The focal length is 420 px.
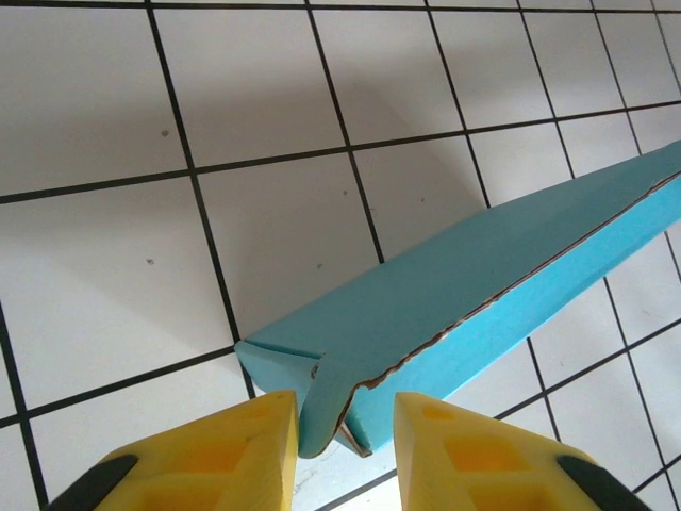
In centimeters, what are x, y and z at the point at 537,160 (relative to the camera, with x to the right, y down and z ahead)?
(16.1, -7.9, 33.9)

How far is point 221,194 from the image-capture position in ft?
0.780

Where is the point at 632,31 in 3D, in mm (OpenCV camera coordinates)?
(295, -227, 419)

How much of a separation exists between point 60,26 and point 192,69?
6.7cm

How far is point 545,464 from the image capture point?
61 millimetres

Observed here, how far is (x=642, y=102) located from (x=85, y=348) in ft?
1.656

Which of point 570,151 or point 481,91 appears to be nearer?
point 481,91

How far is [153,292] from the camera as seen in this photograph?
0.711 feet

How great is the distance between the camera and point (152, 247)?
0.220m

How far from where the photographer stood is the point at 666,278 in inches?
14.93

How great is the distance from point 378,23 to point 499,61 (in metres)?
0.111

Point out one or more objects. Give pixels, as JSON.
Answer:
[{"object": "paper box", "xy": [479, 277]}]

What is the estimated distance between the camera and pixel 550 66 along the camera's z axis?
1.191 feet

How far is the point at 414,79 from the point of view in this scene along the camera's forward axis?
0.994 ft

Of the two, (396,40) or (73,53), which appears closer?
(73,53)

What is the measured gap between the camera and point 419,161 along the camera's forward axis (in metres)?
0.294

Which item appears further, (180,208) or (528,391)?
(528,391)

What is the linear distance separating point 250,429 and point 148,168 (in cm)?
19.2
